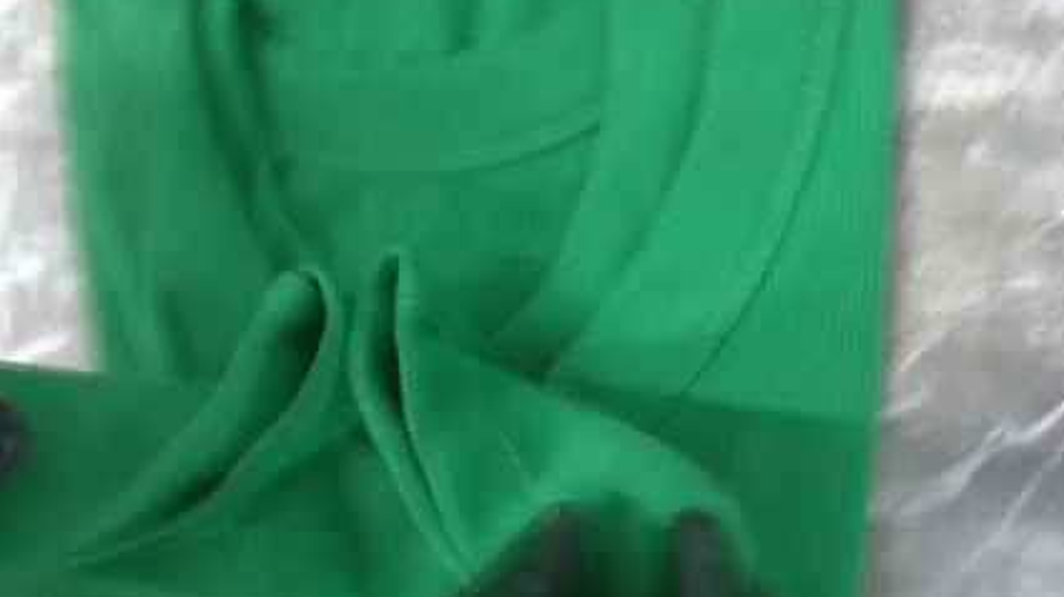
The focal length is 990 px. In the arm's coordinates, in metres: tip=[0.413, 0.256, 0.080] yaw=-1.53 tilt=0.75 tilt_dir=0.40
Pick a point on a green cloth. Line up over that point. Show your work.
Green cloth: at (480, 116)
Going straight down, the gripper lands at: (646, 511)
Offset right in the picture ≈ -0.050 m
Offset up in the picture ≈ 0.066 m
Picture right, in the arm's axes = (cos(yaw), sin(yaw)) = (cos(-1.53), sin(-1.53)) = (0.041, -0.999)
Picture up, in the arm's axes = (-sin(yaw), cos(yaw)) = (0.999, 0.041)
Move = offset right × picture right + offset up × picture up = -0.050 × (0.041, -0.999) + 0.066 × (0.999, 0.041) = (0.064, 0.053) m
Goal = tip + move = (0.413, 0.256) + (0.064, 0.053) = (0.477, 0.309) m
Distance to move = √(0.064² + 0.053²) = 0.083 m
Lined up already (within 0.02 m)? 0.083 ≥ 0.02, so no
